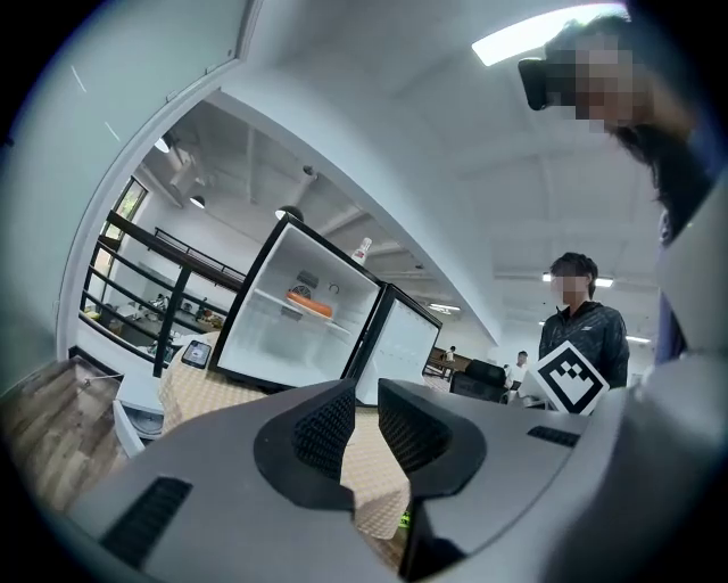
### How far would I have to move to get from pixel 461,252 to pixel 377,187 in a straight line? [feet] Digits only.
5.9

### What's the camera depth reading for pixel 398,339? [feet] Digits only.
2.1

### Nearer to camera: pixel 394,354, or pixel 461,252?
pixel 394,354

### Work out whether pixel 481,310 or pixel 324,354 is the more distant one.
pixel 481,310

### I'd like the distance from the camera to pixel 456,243. [feet] Digits only.
8.0

### From the viewpoint of this shot, is pixel 377,187 under 3 feet away?
No

